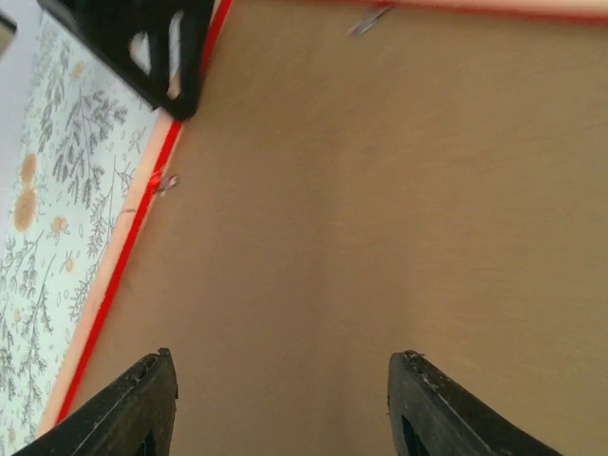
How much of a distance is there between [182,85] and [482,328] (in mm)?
189

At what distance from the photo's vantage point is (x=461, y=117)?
16.8cm

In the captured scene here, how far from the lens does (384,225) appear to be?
179 millimetres

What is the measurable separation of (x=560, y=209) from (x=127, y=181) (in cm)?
25.4

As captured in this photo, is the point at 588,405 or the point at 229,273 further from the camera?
the point at 229,273

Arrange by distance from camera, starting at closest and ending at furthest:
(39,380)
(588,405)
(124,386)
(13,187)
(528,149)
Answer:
1. (124,386)
2. (588,405)
3. (528,149)
4. (39,380)
5. (13,187)

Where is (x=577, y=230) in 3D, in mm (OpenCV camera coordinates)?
(91, 1, 144)

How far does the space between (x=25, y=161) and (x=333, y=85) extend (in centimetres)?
33.2

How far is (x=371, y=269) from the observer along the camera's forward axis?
0.589 ft

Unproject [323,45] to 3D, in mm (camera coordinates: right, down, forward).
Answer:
(10, -92, 207)

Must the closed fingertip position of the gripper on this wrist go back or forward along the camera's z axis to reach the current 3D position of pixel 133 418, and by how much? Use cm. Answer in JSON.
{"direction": "back", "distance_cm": 2.7}

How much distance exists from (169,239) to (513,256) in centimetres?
18.8

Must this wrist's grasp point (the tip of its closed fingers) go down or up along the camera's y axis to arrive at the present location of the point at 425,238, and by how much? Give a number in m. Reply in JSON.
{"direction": "up", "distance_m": 0.030}

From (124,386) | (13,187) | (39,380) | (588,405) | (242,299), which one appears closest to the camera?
(124,386)

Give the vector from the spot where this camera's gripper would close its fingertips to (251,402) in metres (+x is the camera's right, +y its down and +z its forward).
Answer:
(-0.021, 0.052, 0.107)

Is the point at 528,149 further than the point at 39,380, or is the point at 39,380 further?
the point at 39,380

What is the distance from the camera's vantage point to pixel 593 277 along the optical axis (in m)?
0.139

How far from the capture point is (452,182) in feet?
0.545

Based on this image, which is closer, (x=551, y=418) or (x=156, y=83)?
(x=551, y=418)

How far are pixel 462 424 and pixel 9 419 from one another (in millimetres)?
396

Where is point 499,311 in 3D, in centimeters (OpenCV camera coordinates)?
(6.9, 3.0, 15.1)

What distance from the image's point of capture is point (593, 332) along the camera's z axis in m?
0.137

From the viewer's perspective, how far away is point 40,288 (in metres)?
0.326

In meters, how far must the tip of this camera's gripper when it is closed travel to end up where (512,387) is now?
0.094

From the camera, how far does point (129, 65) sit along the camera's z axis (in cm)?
18.4

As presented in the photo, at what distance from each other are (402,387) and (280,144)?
15.3 centimetres

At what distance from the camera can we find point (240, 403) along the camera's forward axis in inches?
8.07
